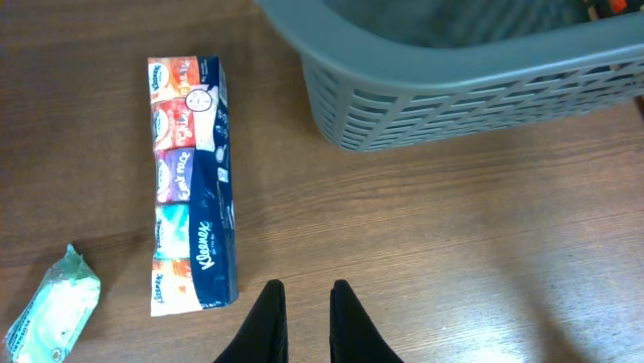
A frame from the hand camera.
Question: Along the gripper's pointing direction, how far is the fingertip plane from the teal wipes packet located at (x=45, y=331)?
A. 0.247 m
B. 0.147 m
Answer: B.

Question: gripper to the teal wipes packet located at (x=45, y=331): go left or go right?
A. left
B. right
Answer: A.

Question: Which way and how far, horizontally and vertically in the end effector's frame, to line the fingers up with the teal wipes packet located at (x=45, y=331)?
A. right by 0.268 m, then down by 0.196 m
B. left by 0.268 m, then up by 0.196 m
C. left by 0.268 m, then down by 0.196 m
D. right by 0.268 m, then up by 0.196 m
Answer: C.

